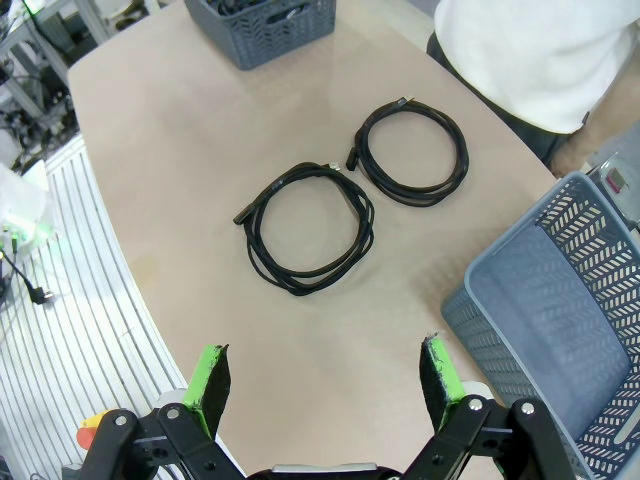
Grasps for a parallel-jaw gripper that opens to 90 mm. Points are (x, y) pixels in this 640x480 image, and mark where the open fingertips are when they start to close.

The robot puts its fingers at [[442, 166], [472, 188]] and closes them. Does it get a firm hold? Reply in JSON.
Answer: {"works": true}

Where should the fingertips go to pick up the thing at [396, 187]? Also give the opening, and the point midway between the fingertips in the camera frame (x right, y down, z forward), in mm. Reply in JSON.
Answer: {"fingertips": [[448, 161], [473, 170]], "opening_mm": 38, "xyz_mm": [200, -116, 481]}

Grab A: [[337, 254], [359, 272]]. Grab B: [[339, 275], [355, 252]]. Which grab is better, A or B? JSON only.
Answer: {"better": "A", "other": "too_narrow"}

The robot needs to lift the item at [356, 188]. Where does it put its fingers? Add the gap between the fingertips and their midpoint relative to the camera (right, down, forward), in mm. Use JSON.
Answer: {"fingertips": [[256, 269], [278, 251]], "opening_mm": 35, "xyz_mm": [-66, 17, 447]}

